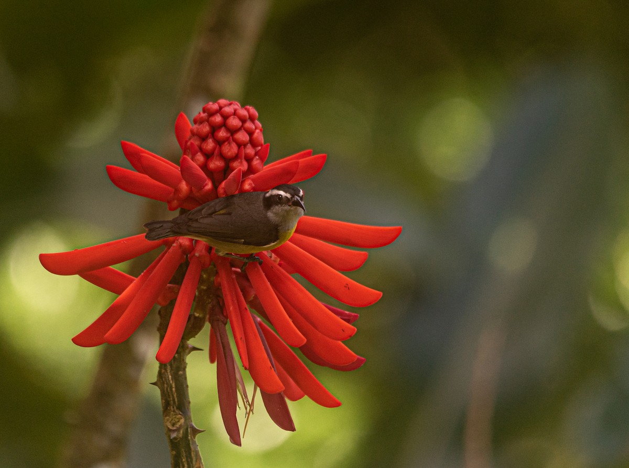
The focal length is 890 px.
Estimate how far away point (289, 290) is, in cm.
55.5
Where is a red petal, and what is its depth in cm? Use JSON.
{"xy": [227, 384], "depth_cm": 53.5}
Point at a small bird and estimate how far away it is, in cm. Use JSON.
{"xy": [238, 221], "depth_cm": 51.7}
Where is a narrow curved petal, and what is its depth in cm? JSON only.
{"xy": [97, 255], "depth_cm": 53.8}
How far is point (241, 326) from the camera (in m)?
0.539
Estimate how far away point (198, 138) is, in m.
0.561
